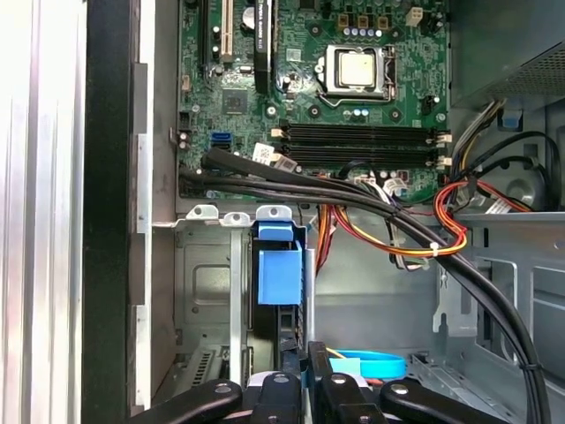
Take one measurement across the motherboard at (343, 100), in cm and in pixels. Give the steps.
Physical size ≈ 24.8 cm
Edges: (178, 100), (448, 100)
Apparent size = 448 − 178 = 270 px
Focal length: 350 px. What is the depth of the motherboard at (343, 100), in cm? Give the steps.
Depth = focal length × physical size ÷ apparent size = 350 × 24.8 ÷ 270 = 32.1 cm
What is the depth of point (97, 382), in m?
0.146
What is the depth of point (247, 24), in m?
0.306
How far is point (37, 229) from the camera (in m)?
0.311
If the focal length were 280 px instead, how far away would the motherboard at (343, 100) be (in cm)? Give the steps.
Depth = focal length × physical size ÷ apparent size = 280 × 24.8 ÷ 270 = 25.7 cm
